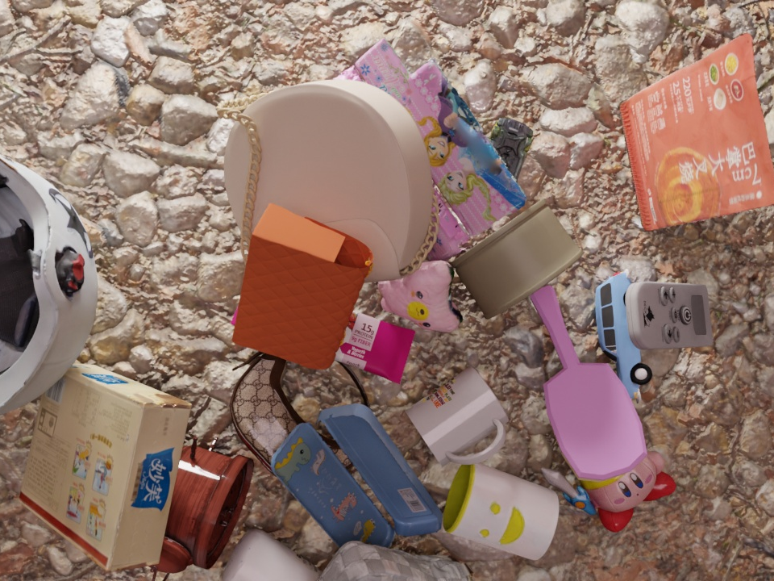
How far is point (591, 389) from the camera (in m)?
0.807
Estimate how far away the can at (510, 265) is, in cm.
80.6
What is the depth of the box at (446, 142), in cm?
78.9
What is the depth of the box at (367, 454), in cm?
78.2
